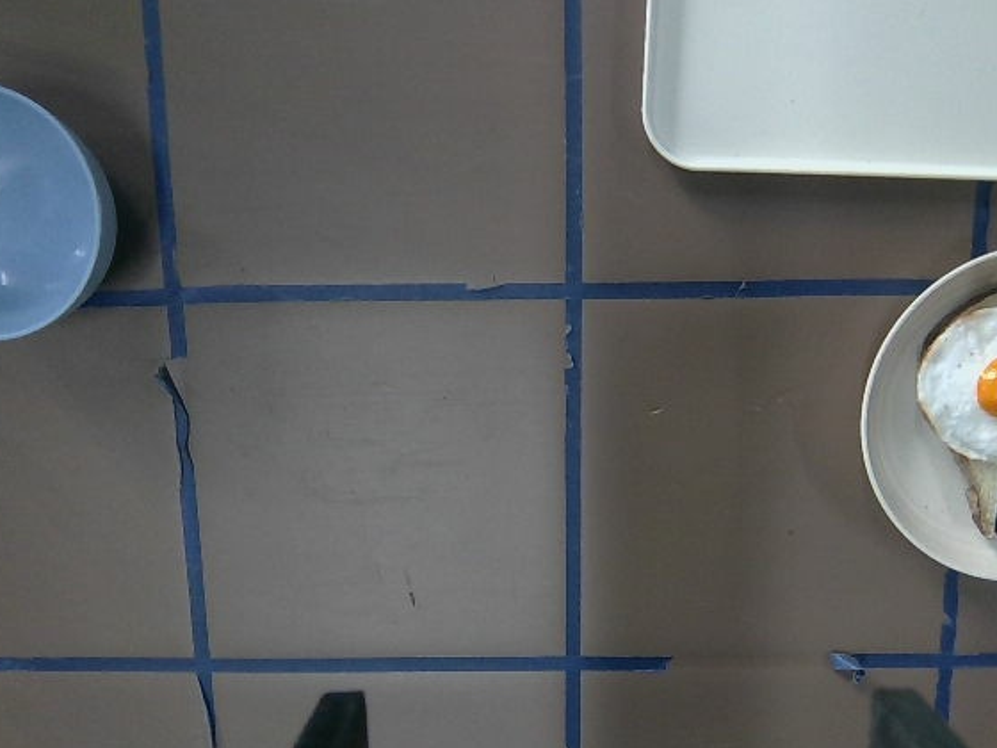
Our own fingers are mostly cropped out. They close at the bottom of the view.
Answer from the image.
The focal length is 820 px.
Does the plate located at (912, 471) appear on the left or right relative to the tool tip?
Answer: Right.
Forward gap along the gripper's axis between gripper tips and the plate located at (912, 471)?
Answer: 344 millimeters.
